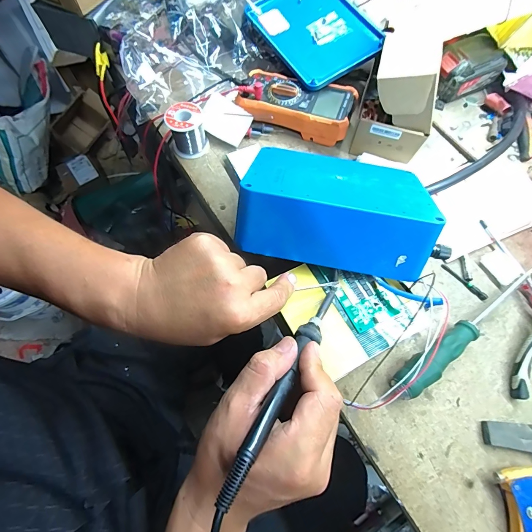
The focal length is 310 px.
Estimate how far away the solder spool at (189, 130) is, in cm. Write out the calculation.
Edges: (178, 102), (196, 158)
Actual size ≈ 8.6 cm
Size in the image = √((196 − 178)² + (158 − 102)²) = 59 px
Depth = focal length × actual size ÷ size in the image = 310 × 8.6 ÷ 59 = 45.2 cm
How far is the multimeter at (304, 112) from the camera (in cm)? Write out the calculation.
Edges: (241, 86), (349, 120)
Actual size ≈ 17.4 cm
Size in the image = √((349 − 241)² + (120 − 86)²) = 113 px
Depth = focal length × actual size ÷ size in the image = 310 × 17.4 ÷ 113 = 47.7 cm
